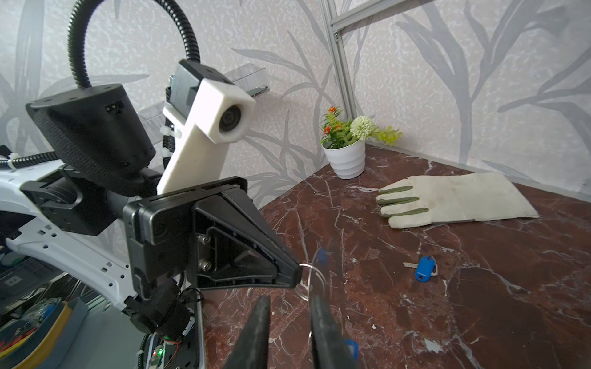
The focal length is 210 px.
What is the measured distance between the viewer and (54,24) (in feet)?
1.495

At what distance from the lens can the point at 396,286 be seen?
37.1cm

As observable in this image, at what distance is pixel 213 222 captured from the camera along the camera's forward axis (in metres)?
0.140

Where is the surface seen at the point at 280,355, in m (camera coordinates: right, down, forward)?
(-0.014, 0.273, 0.356)

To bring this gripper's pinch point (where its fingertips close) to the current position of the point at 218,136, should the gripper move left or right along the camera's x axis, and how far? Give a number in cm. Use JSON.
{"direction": "left", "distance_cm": 4.5}

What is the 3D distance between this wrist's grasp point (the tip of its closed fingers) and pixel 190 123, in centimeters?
11.2

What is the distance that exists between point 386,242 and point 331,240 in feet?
0.408

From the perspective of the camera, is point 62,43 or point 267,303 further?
point 62,43

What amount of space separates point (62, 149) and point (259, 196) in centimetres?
65.5

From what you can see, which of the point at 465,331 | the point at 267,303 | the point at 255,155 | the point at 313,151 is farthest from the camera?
the point at 313,151

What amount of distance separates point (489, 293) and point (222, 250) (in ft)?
1.325

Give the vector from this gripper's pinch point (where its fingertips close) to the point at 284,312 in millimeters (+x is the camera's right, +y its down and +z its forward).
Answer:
(-10, 185, 318)

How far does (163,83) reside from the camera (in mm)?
569

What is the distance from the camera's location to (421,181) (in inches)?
19.94

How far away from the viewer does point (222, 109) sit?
122 millimetres

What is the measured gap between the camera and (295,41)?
2.206ft

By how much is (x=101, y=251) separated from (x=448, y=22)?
805 millimetres

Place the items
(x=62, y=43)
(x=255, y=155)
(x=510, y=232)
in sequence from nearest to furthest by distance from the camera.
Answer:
(x=510, y=232) < (x=62, y=43) < (x=255, y=155)

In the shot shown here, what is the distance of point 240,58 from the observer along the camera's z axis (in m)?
0.625

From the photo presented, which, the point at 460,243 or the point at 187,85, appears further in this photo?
the point at 460,243

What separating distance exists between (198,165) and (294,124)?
0.650 meters

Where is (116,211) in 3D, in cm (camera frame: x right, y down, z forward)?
(-16.8, 2.3, 20.2)

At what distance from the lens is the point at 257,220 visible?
0.149 m

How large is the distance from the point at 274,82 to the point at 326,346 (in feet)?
2.378

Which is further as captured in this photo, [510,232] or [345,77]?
[345,77]

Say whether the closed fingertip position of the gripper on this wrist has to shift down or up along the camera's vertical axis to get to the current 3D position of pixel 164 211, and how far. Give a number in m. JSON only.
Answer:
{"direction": "up", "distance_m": 0.036}

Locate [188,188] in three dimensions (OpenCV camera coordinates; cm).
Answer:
(-7.7, 0.2, 15.8)
